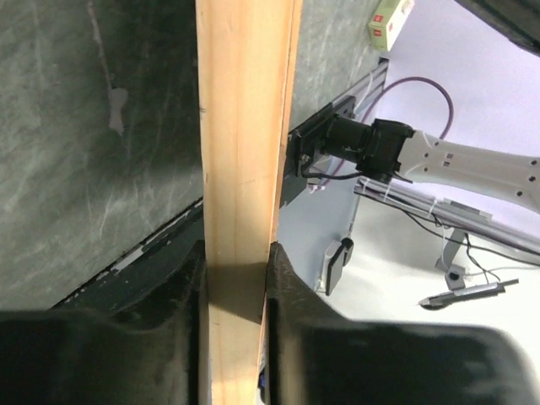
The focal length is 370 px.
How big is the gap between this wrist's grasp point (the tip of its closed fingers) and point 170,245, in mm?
226

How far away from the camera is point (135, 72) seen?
0.25 meters

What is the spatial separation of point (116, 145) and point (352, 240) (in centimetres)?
84.9

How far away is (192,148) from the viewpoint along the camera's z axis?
0.33 m

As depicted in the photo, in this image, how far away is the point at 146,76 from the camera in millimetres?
260

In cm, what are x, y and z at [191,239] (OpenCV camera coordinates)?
(-8.4, 3.9, 38.4)

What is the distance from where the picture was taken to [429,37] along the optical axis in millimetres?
707

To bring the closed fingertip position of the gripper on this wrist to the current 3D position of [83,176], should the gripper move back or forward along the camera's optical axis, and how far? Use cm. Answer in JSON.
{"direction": "forward", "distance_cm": 9.7}

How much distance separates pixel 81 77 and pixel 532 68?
729 mm

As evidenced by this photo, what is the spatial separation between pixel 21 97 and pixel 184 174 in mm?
157

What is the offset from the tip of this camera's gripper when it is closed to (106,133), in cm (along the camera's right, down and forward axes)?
(-10.2, -6.6, 10.0)

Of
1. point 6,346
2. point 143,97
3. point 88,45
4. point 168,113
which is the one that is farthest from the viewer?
point 168,113

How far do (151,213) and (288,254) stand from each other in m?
0.40

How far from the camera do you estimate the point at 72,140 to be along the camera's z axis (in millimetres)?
228

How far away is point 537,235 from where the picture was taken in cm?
78.9

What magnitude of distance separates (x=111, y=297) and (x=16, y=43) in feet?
0.69

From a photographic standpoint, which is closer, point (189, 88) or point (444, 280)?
point (189, 88)

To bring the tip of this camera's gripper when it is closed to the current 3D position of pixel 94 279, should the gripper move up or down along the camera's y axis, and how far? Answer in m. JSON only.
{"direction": "down", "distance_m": 0.044}

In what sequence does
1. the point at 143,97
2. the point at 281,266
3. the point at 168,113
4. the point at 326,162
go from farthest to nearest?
1. the point at 326,162
2. the point at 168,113
3. the point at 143,97
4. the point at 281,266

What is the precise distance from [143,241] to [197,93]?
0.457 ft

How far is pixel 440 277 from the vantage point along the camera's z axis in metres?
1.00

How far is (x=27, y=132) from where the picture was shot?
0.664 feet

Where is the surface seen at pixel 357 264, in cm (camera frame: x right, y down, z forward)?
(26.8, 19.1, 113.2)

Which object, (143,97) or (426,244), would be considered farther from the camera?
(426,244)

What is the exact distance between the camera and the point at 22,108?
195 millimetres

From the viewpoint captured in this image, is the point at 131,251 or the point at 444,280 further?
the point at 444,280

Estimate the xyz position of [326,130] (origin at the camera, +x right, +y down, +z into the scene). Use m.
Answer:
(0.089, -0.113, 0.574)
